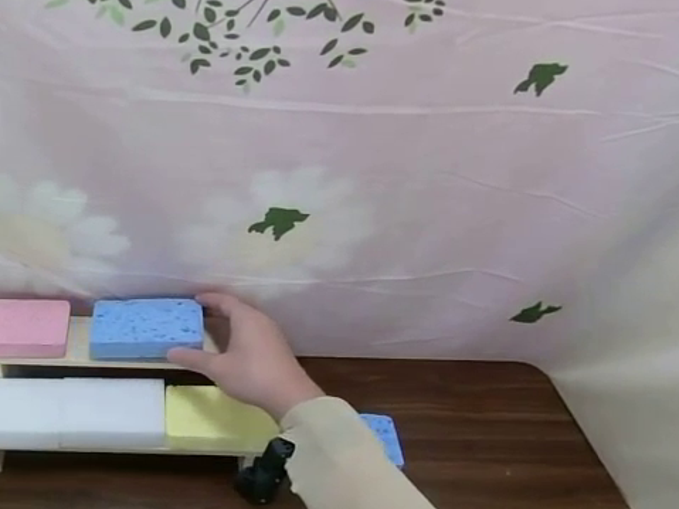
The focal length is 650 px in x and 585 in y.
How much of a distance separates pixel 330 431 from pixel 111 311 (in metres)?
0.253

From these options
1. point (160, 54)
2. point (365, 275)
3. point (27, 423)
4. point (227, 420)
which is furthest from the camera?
point (365, 275)

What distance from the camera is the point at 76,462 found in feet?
1.973

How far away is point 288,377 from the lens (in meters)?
0.540

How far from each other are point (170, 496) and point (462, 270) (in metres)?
0.397

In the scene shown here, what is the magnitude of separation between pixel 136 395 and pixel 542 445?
45.5 cm

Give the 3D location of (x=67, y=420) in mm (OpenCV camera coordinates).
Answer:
(-247, 172, 562)

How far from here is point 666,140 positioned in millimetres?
634

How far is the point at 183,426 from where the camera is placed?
0.591 metres

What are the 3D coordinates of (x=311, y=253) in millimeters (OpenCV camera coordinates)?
(-27, 0, 646)

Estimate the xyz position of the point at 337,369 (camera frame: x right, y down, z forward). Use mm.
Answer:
(-3, 160, 839)

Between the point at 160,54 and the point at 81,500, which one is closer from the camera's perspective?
the point at 160,54

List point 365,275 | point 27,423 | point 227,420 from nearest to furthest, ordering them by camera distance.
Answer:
1. point 27,423
2. point 227,420
3. point 365,275

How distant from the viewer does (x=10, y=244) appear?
571 millimetres

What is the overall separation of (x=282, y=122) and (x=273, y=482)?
1.009ft

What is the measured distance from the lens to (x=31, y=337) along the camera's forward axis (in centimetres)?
57.3

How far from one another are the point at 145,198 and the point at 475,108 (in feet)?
0.903

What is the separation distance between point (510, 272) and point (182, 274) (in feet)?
1.146

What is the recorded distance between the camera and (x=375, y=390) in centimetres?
81.5

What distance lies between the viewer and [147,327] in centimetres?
58.8

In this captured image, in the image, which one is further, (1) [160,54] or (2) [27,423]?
(2) [27,423]

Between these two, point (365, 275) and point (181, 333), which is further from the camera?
point (365, 275)

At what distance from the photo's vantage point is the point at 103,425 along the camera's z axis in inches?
22.63
